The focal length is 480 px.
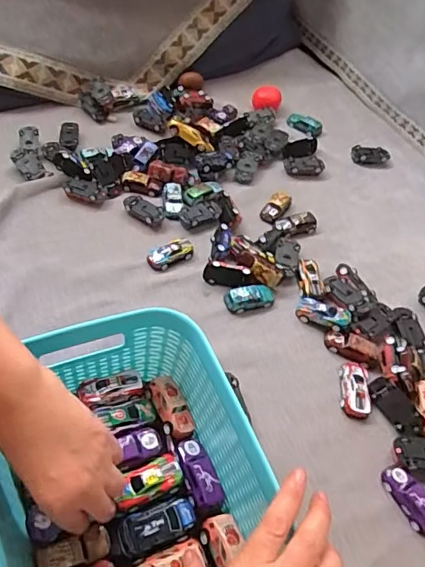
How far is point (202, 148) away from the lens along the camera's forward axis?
76.8 centimetres

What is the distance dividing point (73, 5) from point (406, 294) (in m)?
0.678

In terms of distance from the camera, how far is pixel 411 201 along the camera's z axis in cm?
81.5

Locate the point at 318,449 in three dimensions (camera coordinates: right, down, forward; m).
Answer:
(0.108, 0.174, 0.530)

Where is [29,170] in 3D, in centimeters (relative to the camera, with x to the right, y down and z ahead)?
(-27.9, -17.3, 69.2)

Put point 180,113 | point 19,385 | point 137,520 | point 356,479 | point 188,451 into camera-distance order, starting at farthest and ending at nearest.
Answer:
point 180,113
point 356,479
point 188,451
point 137,520
point 19,385

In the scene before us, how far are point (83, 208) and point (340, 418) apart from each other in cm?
43.5

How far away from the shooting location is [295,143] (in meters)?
0.833

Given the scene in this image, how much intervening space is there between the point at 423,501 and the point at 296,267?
29.5 centimetres

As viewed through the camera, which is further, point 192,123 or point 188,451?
point 192,123

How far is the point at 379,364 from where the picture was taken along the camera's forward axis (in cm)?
59.6

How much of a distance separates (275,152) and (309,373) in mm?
403

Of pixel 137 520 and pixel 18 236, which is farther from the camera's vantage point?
pixel 18 236

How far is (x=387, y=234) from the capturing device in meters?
0.752

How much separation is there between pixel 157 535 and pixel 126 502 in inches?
1.44

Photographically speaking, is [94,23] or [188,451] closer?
[188,451]

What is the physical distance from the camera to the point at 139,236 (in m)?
0.658

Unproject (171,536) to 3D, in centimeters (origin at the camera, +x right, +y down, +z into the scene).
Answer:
(-3.5, 20.7, 39.6)

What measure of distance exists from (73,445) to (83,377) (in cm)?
12.9

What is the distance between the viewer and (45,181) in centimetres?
68.2

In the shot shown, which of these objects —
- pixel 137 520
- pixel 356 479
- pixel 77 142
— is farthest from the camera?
pixel 77 142

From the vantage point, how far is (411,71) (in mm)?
903

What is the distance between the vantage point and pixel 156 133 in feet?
2.629
